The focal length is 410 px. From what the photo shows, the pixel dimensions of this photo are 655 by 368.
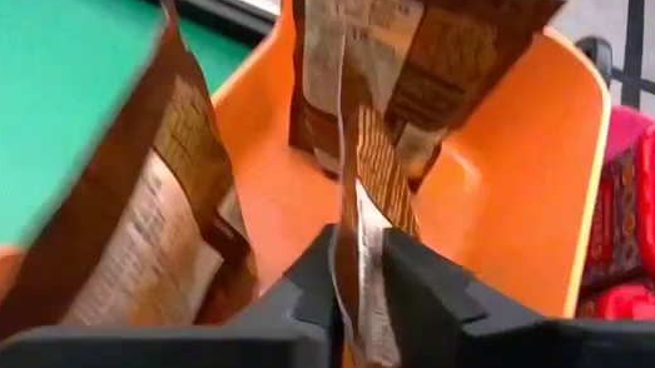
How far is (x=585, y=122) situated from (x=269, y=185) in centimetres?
14.2

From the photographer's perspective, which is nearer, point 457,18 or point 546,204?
point 457,18

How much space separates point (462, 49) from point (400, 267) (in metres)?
0.08

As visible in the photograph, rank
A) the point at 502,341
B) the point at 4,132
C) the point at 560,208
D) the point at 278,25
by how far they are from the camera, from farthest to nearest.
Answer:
the point at 4,132 > the point at 278,25 > the point at 560,208 > the point at 502,341

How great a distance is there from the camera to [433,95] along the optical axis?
0.15 metres

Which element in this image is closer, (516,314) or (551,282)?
(516,314)

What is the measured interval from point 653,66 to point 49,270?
7.399 ft

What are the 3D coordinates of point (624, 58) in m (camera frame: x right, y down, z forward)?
(1.277, -0.541, 1.725)

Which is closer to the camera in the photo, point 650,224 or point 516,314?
point 516,314

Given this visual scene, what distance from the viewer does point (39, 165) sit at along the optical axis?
210 millimetres

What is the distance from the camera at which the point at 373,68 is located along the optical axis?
0.15 meters

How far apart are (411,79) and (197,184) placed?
0.282ft

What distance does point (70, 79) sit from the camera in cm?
23.6

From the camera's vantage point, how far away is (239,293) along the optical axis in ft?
0.50

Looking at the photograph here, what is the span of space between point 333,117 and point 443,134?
48 millimetres

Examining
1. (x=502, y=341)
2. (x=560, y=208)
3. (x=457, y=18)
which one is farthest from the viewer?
(x=560, y=208)

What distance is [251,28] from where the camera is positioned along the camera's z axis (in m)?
0.25

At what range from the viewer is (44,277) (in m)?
0.07

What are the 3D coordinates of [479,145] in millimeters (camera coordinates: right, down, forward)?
(84, -21, 227)

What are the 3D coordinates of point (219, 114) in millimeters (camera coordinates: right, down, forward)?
(-46, -30, 175)

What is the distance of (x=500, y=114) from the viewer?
0.685ft

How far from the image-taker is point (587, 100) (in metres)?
0.16

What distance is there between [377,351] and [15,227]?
0.641 ft
